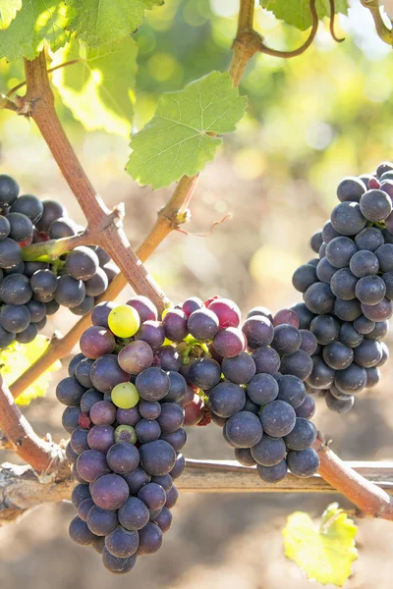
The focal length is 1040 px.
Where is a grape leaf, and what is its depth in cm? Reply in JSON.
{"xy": [185, 131], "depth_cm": 49.8}
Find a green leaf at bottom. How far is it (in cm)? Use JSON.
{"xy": [322, 545], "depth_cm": 59.1}
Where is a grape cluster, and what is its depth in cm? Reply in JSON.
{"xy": [125, 432], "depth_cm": 41.7}
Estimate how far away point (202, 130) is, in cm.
49.4
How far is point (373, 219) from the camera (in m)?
0.475
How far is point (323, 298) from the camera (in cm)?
49.1
